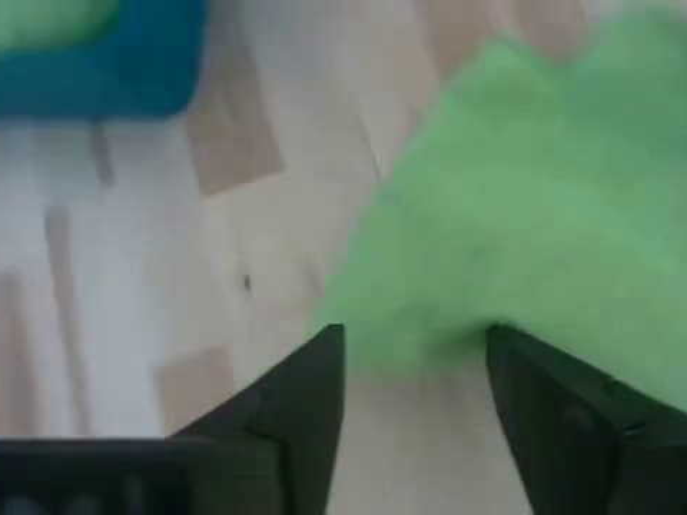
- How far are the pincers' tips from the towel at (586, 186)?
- Roughly 10.5 centimetres.
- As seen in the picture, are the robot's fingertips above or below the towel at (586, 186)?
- Below.
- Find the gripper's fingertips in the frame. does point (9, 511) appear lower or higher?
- Lower.
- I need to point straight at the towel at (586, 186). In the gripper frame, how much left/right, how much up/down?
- 6.9 centimetres right; 2.1 centimetres up.
